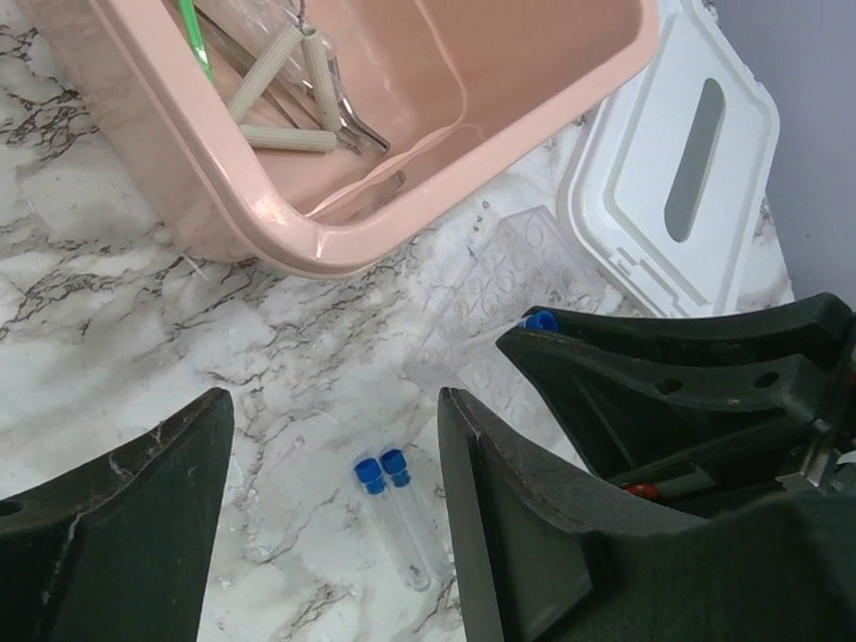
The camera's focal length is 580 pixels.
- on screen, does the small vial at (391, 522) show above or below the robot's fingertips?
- Below.
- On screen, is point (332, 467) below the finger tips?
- Yes.
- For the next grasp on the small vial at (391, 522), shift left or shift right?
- Right.
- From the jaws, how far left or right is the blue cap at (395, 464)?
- Right by 2.3 centimetres.
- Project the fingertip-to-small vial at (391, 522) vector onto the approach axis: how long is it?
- 4.5 centimetres.
